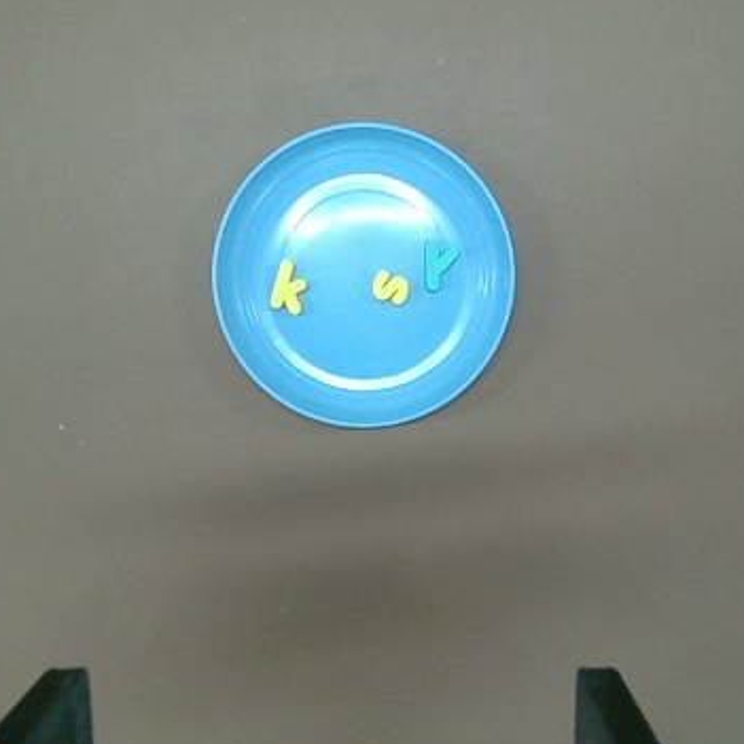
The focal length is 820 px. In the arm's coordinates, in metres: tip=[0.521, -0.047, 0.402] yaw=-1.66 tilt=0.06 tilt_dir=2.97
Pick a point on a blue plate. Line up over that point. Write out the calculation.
Blue plate: pixel (363, 363)
Where the gripper would land: (376, 382)
Error right in the image ≈ -0.008 m
Error up in the image ≈ 0.013 m
Image right, in the arm's axes = (cos(yaw), sin(yaw)) = (cos(-1.66), sin(-1.66)) = (-0.089, -0.996)
Image up, in the arm's axes = (-sin(yaw), cos(yaw)) = (0.996, -0.089)
Move = error right · image right + error up · image up = -0.008 · (-0.089, -0.996) + 0.013 · (0.996, -0.089) = (0.014, 0.007) m
Target = tip + move = (0.521, -0.047) + (0.014, 0.007) = (0.535, -0.040) m
Distance to move = √(0.014² + 0.007²) = 0.016 m
Lined up to begin with (within 0.02 m)? 0.016 < 0.02, so yes
